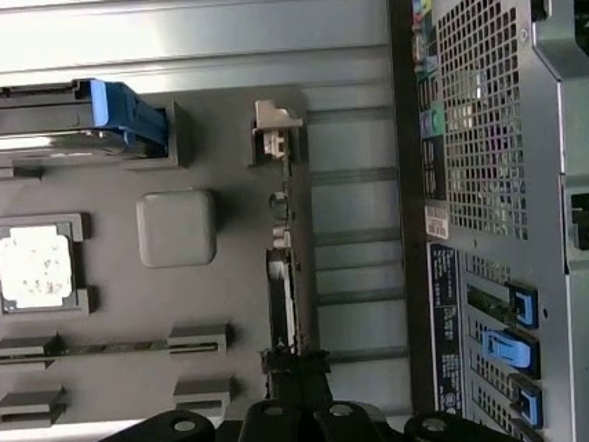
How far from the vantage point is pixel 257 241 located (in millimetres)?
348

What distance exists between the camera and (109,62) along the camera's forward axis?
34.0 cm

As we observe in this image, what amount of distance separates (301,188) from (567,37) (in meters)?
0.18

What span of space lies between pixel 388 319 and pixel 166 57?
223 millimetres

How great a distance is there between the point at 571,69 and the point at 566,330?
0.302ft

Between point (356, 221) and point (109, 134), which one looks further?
point (356, 221)

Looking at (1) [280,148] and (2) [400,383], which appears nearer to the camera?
(1) [280,148]

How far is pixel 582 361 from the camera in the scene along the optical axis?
197 millimetres

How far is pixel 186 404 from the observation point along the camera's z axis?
333mm

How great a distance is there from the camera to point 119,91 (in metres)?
0.19

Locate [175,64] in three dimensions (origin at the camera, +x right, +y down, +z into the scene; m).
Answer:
(-0.076, -0.100, 0.342)

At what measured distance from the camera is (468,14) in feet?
0.85

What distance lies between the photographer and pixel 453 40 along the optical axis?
27.8 cm

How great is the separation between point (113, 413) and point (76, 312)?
72 millimetres

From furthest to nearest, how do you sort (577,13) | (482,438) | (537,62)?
1. (577,13)
2. (537,62)
3. (482,438)

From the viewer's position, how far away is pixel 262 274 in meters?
0.35

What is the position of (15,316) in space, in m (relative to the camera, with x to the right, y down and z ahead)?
(-0.173, 0.060, 0.327)

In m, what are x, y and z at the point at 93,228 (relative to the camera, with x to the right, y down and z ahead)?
(-0.128, 0.005, 0.338)

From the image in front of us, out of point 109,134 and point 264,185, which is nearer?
point 109,134

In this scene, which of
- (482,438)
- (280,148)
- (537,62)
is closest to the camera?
(482,438)

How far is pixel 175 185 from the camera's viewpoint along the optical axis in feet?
1.12

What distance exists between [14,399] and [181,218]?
21.5 centimetres

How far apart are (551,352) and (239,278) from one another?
0.630 ft
